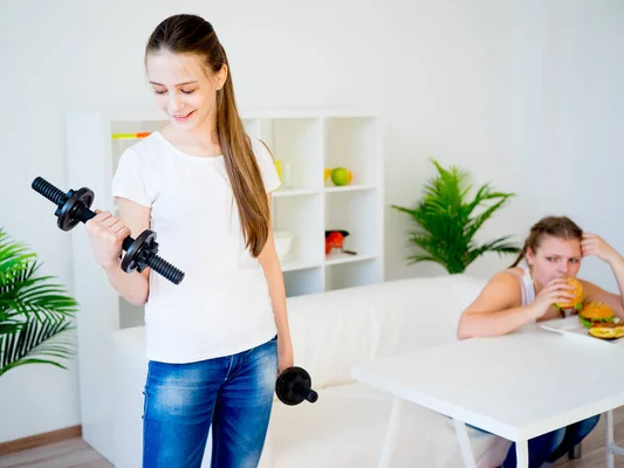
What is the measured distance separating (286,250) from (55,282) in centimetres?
106

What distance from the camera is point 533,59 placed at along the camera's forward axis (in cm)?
537

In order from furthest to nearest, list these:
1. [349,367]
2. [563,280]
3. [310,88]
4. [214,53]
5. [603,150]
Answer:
[603,150] → [310,88] → [349,367] → [563,280] → [214,53]

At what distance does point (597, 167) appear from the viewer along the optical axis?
5358mm

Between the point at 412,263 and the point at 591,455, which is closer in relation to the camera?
the point at 591,455

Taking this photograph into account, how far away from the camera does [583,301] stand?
312cm

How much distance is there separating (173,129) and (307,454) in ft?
4.58

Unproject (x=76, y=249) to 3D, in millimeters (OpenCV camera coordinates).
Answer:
(-992, 67, 3633)

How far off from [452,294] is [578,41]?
2.31 m

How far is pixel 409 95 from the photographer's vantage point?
4842mm

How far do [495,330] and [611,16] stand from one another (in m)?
3.08

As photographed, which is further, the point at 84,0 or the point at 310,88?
the point at 310,88

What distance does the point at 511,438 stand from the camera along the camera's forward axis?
6.64 feet

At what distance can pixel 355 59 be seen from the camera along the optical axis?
458 cm

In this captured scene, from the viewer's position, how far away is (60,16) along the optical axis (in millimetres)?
3601

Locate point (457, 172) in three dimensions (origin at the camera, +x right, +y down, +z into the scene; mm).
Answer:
(858, -363, 5118)

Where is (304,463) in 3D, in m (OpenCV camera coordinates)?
(-0.02, 0.74, 2.76)

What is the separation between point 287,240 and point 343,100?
93 centimetres

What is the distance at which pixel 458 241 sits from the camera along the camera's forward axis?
457cm

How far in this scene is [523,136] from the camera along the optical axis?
5475 millimetres

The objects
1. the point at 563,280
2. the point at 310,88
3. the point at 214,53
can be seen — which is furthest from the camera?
the point at 310,88

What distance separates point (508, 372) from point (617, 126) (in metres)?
3.30

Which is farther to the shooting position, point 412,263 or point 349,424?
point 412,263
